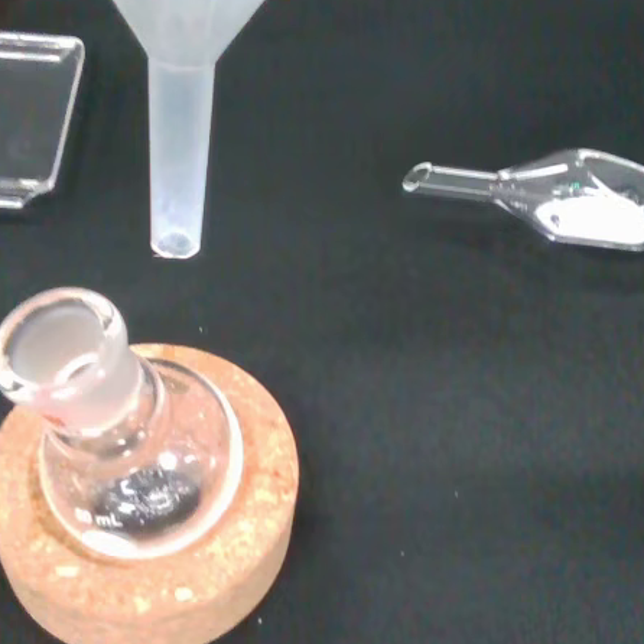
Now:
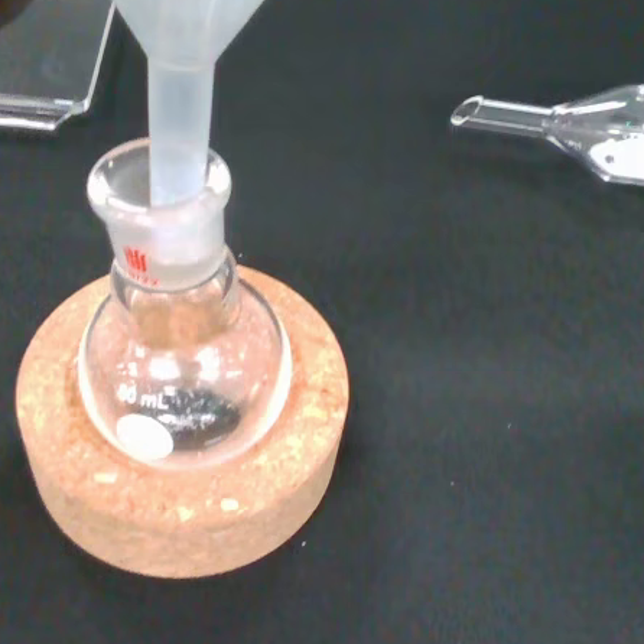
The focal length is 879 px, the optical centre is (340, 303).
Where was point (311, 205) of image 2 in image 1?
[269, 276]
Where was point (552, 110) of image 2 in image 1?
[497, 175]
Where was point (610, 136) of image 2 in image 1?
[554, 196]
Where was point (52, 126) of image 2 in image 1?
[19, 204]
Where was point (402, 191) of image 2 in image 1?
[356, 258]
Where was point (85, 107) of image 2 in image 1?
[50, 186]
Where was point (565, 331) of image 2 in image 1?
[511, 395]
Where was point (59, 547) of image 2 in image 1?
[27, 632]
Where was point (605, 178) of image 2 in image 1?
[551, 238]
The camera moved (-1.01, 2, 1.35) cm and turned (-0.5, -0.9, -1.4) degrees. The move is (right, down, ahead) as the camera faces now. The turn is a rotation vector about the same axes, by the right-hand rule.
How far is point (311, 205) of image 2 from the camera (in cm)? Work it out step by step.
In image 1: (269, 276)
Lens distortion: small
Corrected for the turn = (269, 276) rotated by (0.5, 0.9, 1.4) degrees = (284, 267)
Disparity in y = 267 - 205 = 62 px
Pixels from centre = 267 - 303 = -36 px
Depth = (focal length · move down - pixels from centre · move ahead) / disparity = (879 · 2 - (-36) · 1.35) / 62 = (1758 - (-48.6)) / 62 = 1806.6 / 62 = 29.1 cm
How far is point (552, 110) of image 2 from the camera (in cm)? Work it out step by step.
In image 1: (497, 175)
Lens distortion: small
Corrected for the turn = (497, 175) rotated by (0.5, 0.9, 1.4) degrees = (515, 171)
Disparity in y = 171 - 110 = 61 px
Pixels from centre = 171 - 303 = -132 px
Depth = (focal length · move down - pixels from centre · move ahead) / disparity = (879 · 2 - (-132) · 1.35) / 61 = (1758 - (-178.2)) / 61 = 1936.2 / 61 = 31.7 cm
